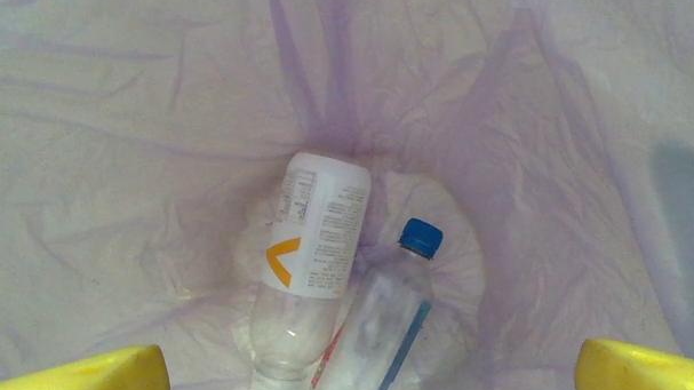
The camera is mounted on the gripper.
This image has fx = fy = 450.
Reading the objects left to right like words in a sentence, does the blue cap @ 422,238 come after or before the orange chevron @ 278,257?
after
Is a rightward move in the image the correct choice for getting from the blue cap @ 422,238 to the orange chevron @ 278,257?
no
